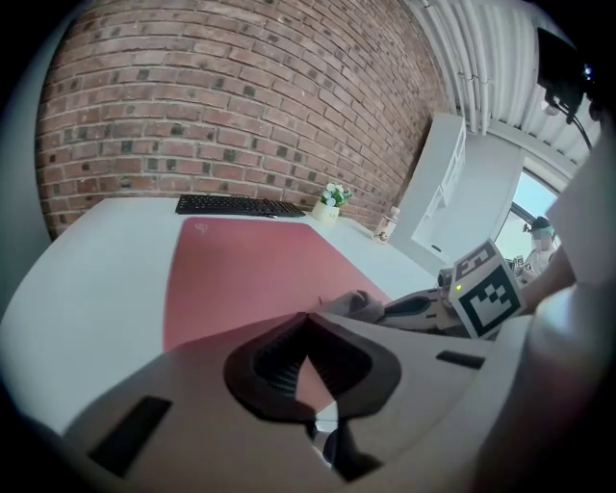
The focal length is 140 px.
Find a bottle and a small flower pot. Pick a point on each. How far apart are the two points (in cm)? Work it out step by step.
Bottle: at (388, 223), depth ~ 59.4 cm
Small flower pot: at (323, 213), depth ~ 62.6 cm
Difference across the image ~ 29.3 cm
Depth difference = 62.6 - 59.4 = 3.2 cm
Total distance = sqrt(difference across the image**2 + depth difference**2) = sqrt(29.3**2 + 3.2**2) = 29.5 cm
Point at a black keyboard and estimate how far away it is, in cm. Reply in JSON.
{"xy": [189, 204], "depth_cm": 34.0}
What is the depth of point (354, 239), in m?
0.576
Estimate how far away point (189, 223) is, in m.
0.294
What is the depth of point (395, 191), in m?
1.121
